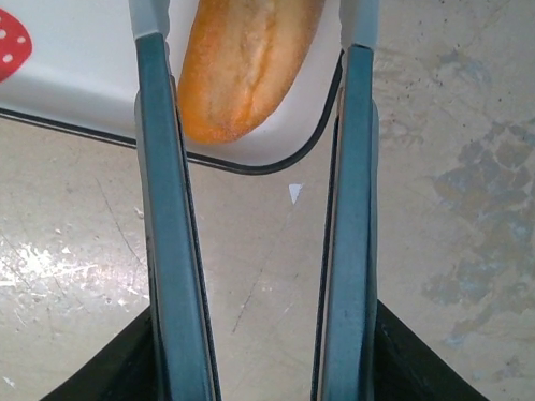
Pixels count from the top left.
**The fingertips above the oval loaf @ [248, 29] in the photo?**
no

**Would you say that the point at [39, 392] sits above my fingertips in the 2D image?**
no

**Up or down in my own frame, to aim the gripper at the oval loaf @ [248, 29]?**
up

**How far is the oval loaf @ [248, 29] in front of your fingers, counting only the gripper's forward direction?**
0.120 m

